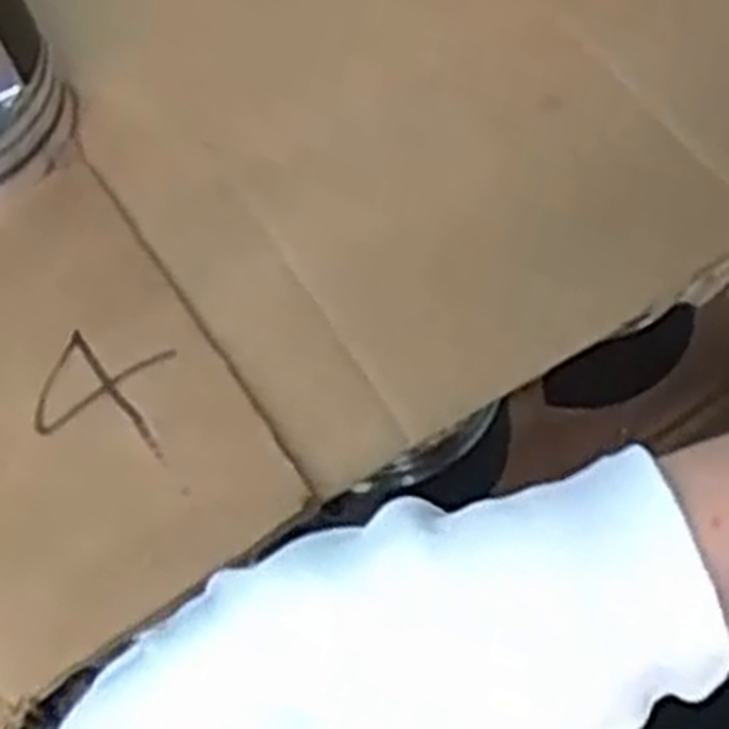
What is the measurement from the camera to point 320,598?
11.02 inches

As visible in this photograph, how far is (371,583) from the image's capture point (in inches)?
10.94

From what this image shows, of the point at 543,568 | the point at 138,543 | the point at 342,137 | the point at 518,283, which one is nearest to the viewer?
the point at 543,568

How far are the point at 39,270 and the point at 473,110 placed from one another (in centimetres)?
20.3

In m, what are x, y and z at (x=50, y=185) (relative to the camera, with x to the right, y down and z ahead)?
(-0.141, -0.082, 0.592)

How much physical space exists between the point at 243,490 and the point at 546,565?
0.228 metres

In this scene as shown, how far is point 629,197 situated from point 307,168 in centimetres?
14.6

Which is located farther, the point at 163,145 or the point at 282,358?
the point at 163,145

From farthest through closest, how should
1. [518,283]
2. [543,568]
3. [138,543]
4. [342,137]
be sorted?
[342,137] > [518,283] > [138,543] > [543,568]

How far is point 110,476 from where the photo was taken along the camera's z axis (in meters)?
0.494

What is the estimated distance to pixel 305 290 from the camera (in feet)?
1.737

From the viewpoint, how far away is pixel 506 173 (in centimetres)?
56.5

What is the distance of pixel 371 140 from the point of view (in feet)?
1.921

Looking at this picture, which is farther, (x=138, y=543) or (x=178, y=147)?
(x=178, y=147)

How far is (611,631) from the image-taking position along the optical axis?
0.889 feet

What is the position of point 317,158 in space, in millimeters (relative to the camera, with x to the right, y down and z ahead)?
(-22, -94, 583)

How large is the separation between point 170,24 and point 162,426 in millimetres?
247

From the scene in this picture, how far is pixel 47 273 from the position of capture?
1.826 ft

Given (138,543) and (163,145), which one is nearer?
(138,543)

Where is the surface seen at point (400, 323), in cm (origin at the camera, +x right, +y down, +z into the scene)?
(1.5, -1.7, 52.2)

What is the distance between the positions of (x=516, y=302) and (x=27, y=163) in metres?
0.243

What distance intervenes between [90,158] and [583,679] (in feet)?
1.323

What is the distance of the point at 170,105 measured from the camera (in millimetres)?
615
